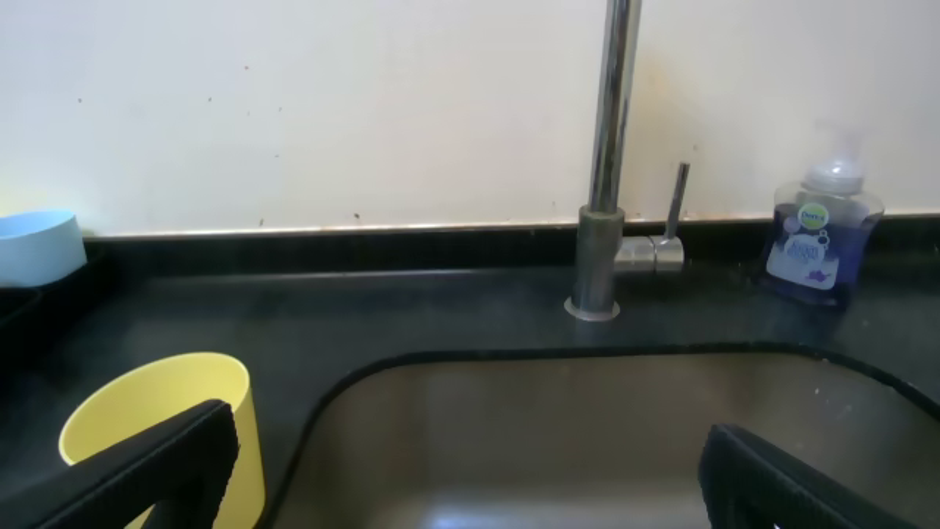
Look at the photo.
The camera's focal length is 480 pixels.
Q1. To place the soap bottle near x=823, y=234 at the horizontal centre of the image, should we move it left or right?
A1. Left

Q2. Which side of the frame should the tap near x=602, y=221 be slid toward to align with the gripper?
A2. Left

